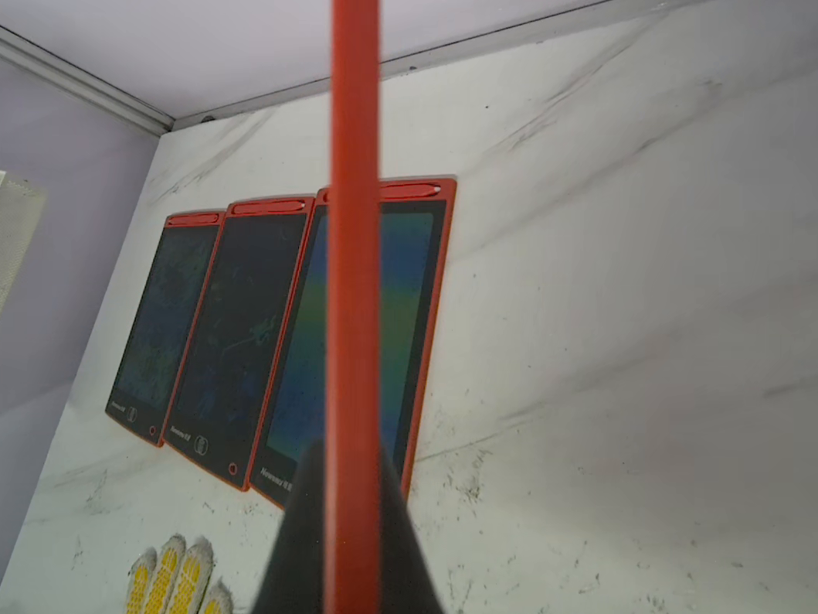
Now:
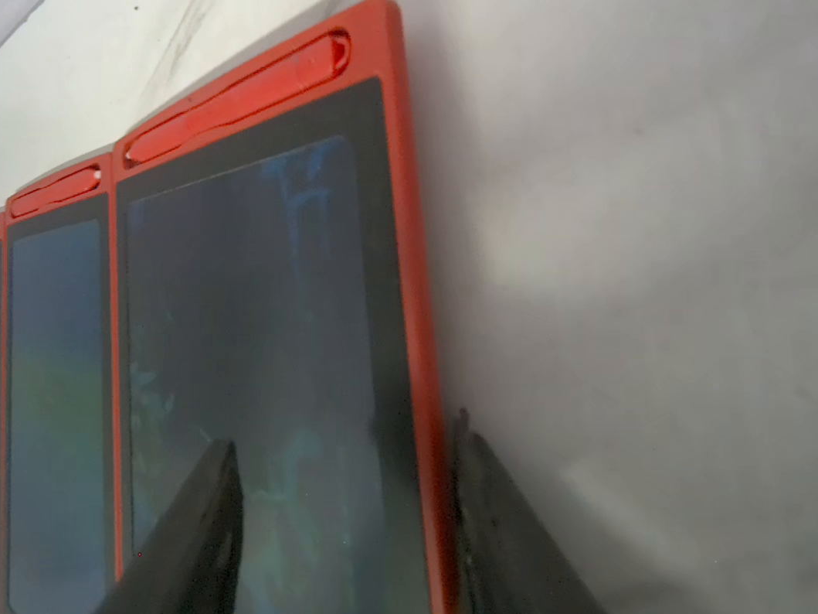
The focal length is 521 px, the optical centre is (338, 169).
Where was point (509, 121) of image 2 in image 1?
[746, 211]
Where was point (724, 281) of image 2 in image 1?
out of view
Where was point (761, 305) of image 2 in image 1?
out of view
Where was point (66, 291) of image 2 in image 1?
[388, 251]
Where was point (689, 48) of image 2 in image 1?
out of view
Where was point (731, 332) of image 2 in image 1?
out of view
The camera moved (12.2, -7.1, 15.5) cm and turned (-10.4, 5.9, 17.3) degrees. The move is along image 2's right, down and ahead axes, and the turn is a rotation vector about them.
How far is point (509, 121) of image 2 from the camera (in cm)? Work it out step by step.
Same point in image 1: (746, 211)
Lens distortion: small
Without the rotation = (746, 211) rotated by (10.4, -5.9, -17.3) degrees = (655, 8)
Shift in x = 655 − 509 = 146 px
Pixels from centre = 655 − 338 = 317 px
Depth = (focal length × move right − pixels from centre × move ahead) ÷ shift = (521 × 12.2 − 317 × 15.5) ÷ 146 = (6356.2 − 4913.5) ÷ 146 = 1442.7 ÷ 146 = 9.9 cm
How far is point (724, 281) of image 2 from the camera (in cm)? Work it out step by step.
Same point in image 1: out of view, so can't triangulate
Depth ≈ 7.5 cm
